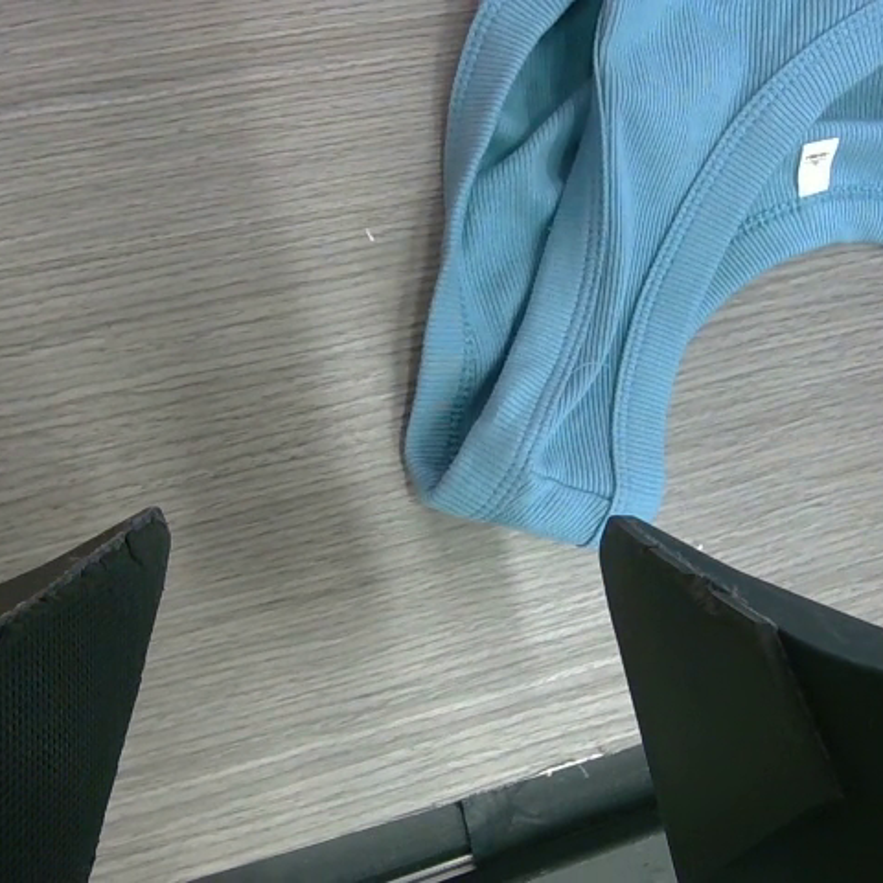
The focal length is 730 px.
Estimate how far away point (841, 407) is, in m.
0.24
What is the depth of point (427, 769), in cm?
22.0
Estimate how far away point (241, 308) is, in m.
0.21
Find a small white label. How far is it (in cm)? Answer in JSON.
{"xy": [817, 157], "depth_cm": 21.9}
